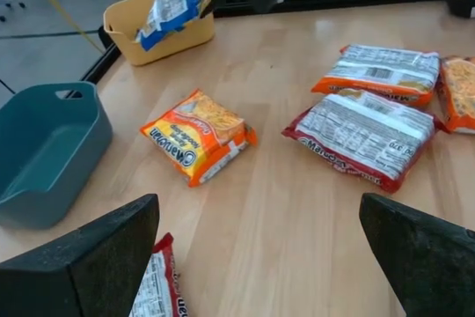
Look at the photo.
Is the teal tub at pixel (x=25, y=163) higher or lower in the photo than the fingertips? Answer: Higher.
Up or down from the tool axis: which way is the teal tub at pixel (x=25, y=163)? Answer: Down.
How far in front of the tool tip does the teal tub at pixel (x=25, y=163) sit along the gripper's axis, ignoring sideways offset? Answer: About 11.4 inches.
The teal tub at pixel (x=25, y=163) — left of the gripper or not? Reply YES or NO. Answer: YES.
